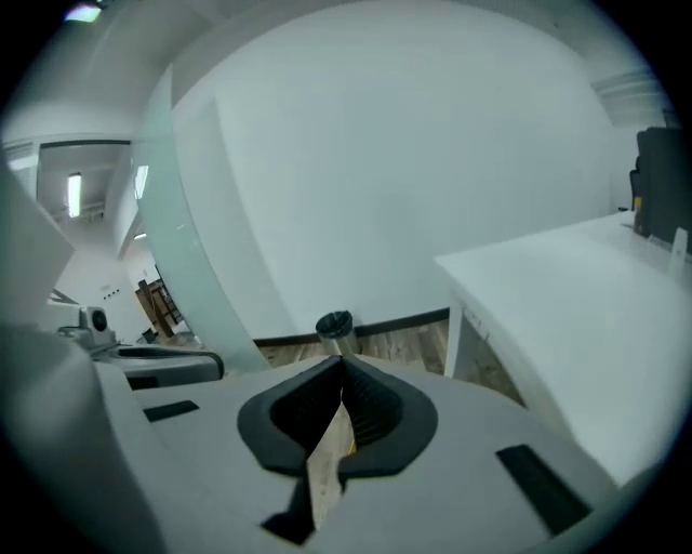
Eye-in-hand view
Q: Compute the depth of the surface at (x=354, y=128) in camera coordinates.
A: 72.1 cm
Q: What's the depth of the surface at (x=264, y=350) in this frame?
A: 135.2 cm
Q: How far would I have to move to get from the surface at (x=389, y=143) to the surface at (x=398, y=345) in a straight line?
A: 124.6 cm
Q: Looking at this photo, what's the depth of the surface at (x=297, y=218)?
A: 95.3 cm
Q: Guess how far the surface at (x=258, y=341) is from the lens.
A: 138.6 cm
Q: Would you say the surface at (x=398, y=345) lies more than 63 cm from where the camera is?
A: Yes
